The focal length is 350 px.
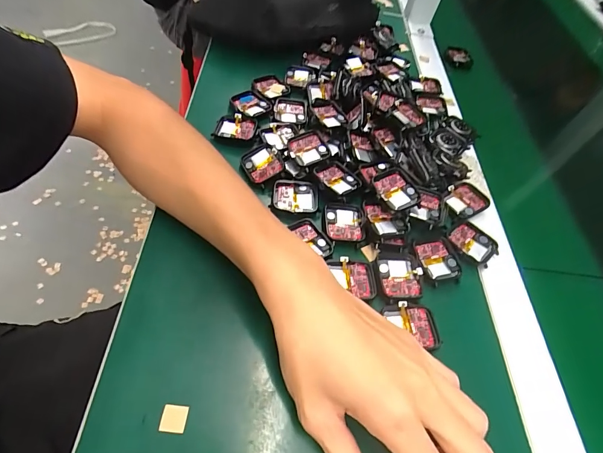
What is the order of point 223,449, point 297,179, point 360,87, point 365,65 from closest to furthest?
point 223,449, point 297,179, point 360,87, point 365,65

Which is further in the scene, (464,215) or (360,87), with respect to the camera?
(360,87)

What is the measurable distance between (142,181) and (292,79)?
247 millimetres

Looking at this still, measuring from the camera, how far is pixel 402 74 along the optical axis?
464 millimetres

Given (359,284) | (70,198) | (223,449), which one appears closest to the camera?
(223,449)

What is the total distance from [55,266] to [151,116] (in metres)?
0.97

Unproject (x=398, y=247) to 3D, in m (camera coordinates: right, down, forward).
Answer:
(0.086, 0.019, 0.314)

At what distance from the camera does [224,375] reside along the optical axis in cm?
24.5

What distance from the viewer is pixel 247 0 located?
580mm

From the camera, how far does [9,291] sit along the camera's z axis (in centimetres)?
98.5

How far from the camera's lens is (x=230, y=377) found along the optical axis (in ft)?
0.80

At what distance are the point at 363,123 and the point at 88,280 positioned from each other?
989 millimetres

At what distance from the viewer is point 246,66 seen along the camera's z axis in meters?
0.52

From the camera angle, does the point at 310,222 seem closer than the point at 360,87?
Yes

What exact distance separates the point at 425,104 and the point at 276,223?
30.7 centimetres

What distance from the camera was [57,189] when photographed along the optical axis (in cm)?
121.1

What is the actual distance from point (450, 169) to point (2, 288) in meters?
1.23

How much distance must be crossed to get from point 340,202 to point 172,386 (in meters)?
0.21

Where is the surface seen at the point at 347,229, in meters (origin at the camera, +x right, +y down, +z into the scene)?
(0.042, 0.003, 0.322)

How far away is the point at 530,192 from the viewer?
90.6 centimetres

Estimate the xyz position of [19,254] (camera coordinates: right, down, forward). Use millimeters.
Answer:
(-869, 85, 1048)

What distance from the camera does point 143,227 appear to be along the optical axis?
3.852 ft

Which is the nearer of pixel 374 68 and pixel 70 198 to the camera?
pixel 374 68
